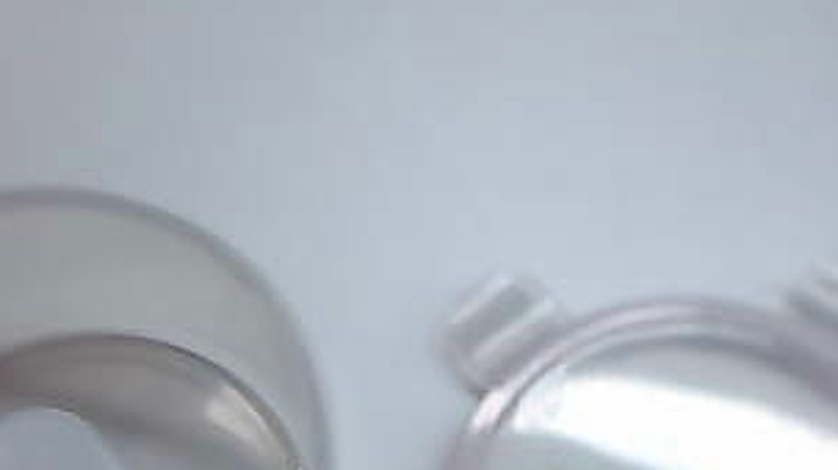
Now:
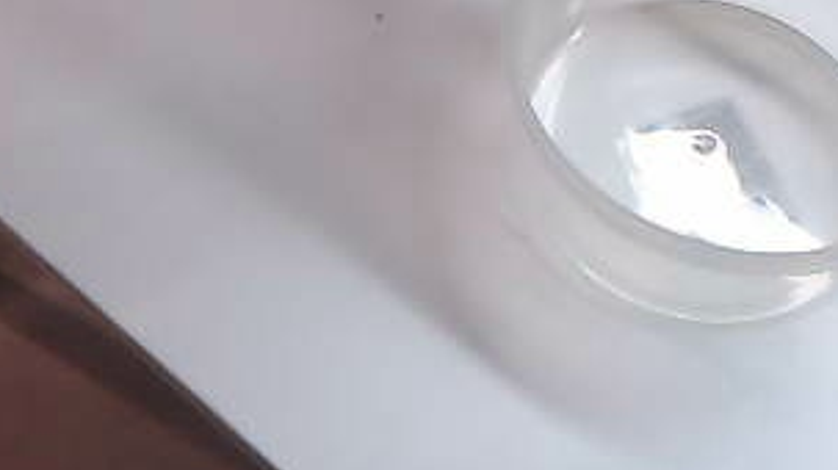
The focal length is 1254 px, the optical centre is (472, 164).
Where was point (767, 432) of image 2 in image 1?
out of view
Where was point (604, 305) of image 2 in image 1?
out of view
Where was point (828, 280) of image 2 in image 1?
out of view
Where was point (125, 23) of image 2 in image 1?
out of view
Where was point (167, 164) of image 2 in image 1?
out of view
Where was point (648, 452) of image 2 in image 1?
out of view
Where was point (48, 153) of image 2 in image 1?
out of view
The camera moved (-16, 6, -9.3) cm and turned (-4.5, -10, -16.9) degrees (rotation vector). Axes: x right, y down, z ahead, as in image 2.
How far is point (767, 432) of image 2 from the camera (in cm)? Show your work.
Same point in image 1: out of view, so can't triangulate
Depth ≈ 42.0 cm
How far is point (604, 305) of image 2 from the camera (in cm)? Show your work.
Same point in image 1: out of view, so can't triangulate
Depth ≈ 44.0 cm
